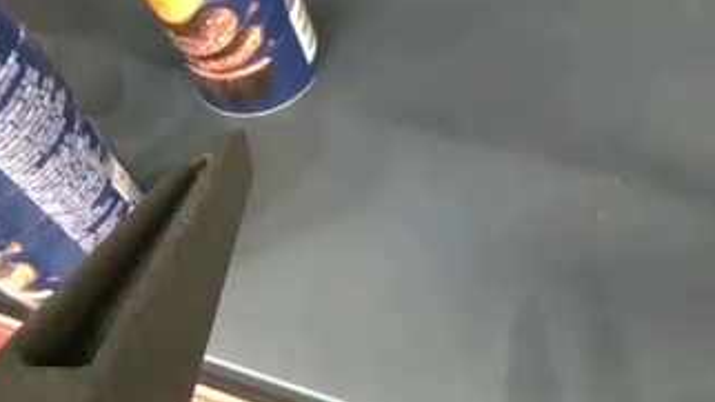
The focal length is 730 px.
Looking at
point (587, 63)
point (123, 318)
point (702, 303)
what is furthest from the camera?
point (587, 63)

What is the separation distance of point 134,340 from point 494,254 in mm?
227

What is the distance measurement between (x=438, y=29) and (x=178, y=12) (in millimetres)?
131

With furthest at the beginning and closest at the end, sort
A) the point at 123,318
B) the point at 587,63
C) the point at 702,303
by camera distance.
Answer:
1. the point at 587,63
2. the point at 702,303
3. the point at 123,318

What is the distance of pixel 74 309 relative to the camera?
90 millimetres

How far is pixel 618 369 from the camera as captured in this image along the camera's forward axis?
0.866 feet

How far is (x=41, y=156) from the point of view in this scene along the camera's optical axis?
9.67 inches

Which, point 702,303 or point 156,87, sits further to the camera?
point 156,87

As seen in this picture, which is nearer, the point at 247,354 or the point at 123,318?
the point at 123,318

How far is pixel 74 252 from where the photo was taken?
27.8cm

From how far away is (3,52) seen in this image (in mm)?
225

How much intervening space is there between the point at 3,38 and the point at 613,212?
0.229 meters

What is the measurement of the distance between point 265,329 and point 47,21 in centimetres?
23.3

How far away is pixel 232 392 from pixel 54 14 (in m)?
0.249

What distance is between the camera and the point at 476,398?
0.269m

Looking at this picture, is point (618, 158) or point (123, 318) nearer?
point (123, 318)

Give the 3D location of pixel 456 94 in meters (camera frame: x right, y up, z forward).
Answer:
(0.048, 0.051, 0.345)

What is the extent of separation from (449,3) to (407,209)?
12.8 cm

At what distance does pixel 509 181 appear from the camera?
1.036ft

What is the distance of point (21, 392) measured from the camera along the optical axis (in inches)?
3.11

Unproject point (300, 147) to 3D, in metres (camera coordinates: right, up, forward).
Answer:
(-0.025, 0.025, 0.344)

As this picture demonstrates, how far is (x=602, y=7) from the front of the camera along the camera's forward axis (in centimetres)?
36.2

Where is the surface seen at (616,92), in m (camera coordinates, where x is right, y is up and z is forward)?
(0.124, 0.052, 0.332)
